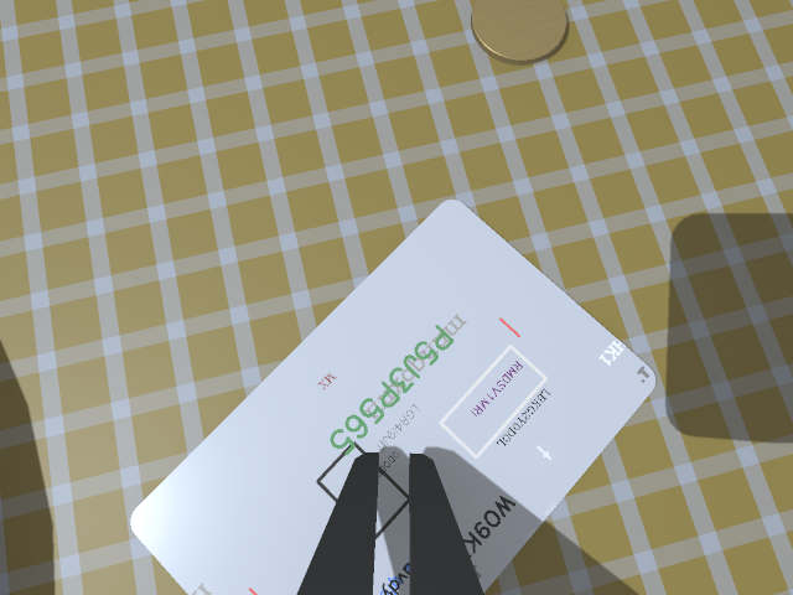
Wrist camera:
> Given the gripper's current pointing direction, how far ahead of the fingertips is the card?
1.1 cm
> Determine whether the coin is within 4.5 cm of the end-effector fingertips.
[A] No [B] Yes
[A] No
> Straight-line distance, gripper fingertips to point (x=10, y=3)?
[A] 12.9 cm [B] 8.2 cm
[A] 12.9 cm
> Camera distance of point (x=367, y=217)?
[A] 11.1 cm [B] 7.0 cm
[A] 11.1 cm
